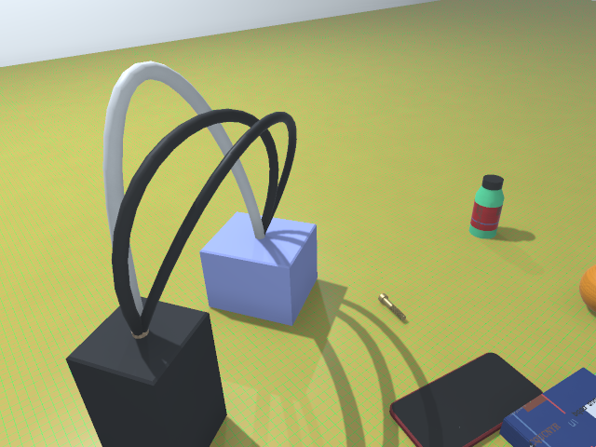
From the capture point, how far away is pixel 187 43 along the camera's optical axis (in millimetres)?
2403

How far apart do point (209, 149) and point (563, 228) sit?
773 millimetres

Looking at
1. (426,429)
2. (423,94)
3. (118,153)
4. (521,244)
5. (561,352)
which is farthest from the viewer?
(423,94)

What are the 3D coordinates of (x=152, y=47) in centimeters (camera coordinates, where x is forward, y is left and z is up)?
(234.4, 74.2, 89.8)

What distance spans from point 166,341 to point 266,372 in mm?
185

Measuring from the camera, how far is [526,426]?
43.5 centimetres

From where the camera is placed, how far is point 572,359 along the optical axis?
53.0 cm

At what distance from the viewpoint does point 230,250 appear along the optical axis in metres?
0.57

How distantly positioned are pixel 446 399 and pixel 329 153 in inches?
27.38

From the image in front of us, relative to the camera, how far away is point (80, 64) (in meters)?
2.03

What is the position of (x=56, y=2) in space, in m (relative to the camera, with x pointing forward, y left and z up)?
(2.080, 1.091, 0.999)

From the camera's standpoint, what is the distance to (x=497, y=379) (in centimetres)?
50.0

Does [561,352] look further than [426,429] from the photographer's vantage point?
Yes

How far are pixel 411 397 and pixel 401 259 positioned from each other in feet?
0.86

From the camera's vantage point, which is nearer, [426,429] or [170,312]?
[170,312]

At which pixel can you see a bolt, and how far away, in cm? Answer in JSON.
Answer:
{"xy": [391, 306], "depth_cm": 60.4}

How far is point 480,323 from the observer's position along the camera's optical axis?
23.02 inches

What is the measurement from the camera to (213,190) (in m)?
0.33
